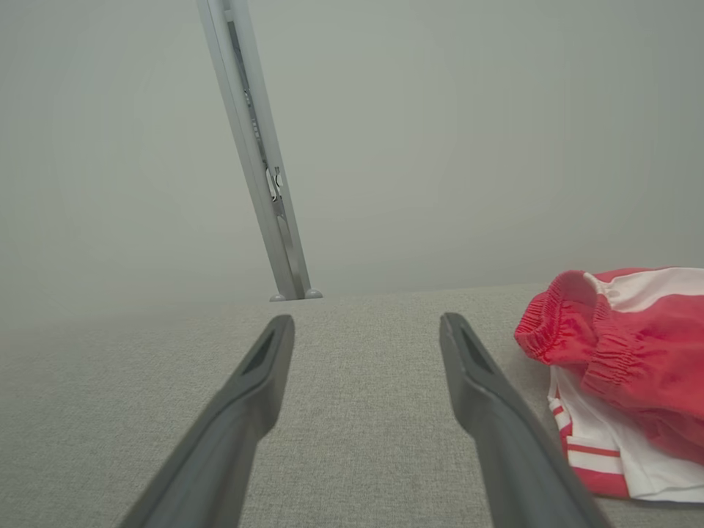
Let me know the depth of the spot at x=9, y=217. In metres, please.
0.822 m
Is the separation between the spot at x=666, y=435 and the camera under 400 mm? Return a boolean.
true
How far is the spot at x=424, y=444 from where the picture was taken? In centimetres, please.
23.2 cm
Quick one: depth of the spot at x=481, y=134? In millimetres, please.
633 mm
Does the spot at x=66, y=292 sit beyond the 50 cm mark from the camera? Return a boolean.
true
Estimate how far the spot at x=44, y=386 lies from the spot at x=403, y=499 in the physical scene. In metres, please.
0.384 m
